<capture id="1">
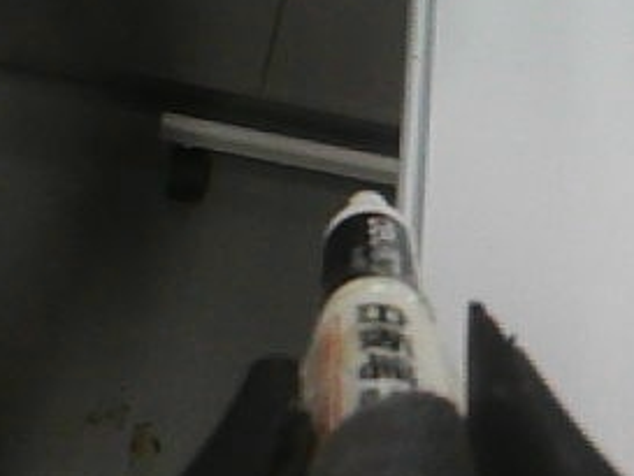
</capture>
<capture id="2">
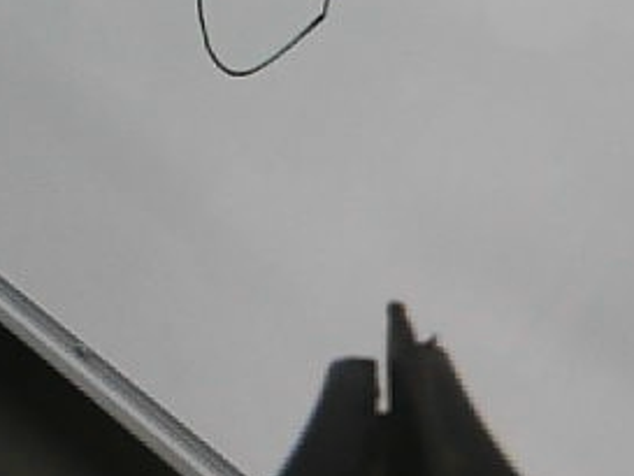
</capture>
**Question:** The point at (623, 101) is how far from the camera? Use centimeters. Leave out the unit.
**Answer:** 36.7

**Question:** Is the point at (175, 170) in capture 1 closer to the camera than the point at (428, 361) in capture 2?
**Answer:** no

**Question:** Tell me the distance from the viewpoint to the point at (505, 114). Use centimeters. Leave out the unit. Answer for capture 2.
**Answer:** 39.4

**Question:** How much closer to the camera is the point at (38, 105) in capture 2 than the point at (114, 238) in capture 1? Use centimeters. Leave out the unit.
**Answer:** 76.4

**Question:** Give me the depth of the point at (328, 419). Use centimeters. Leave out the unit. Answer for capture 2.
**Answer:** 10.0

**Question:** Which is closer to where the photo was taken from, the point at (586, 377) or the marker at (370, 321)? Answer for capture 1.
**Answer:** marker at (370, 321)

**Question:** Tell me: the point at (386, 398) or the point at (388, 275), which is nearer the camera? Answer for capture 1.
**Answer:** point at (386, 398)

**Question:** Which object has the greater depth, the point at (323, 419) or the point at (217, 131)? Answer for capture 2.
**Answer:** point at (217, 131)

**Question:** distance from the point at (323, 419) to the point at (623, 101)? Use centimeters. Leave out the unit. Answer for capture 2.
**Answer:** 29.2

